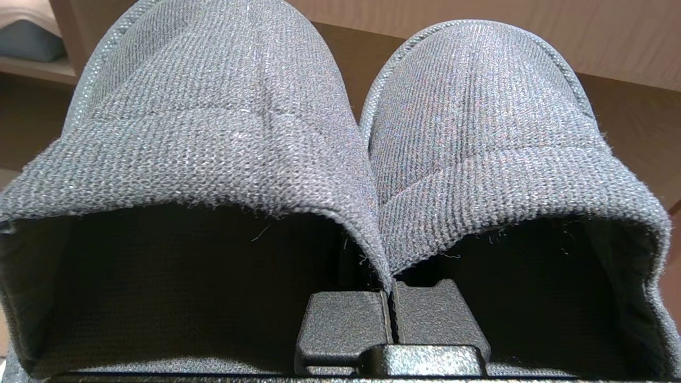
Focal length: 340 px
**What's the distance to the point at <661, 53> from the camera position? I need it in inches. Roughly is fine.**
20 inches

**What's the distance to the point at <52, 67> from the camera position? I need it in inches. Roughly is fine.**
25 inches

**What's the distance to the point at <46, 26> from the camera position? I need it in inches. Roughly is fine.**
24 inches

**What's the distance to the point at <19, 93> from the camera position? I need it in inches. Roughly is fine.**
44 inches

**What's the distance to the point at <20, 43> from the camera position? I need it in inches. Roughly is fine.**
25 inches

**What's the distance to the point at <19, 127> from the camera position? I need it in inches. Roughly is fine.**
40 inches

